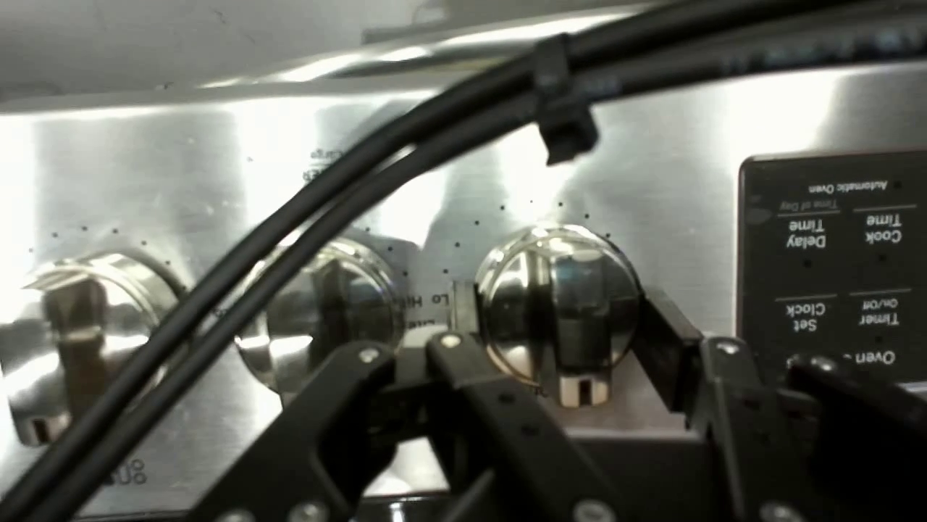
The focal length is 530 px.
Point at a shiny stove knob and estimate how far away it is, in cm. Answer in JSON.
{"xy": [558, 304], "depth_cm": 14.2}
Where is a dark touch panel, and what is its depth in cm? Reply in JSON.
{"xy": [818, 254], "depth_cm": 17.5}
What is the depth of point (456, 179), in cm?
16.8
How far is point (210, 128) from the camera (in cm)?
16.2
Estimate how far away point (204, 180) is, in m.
0.165
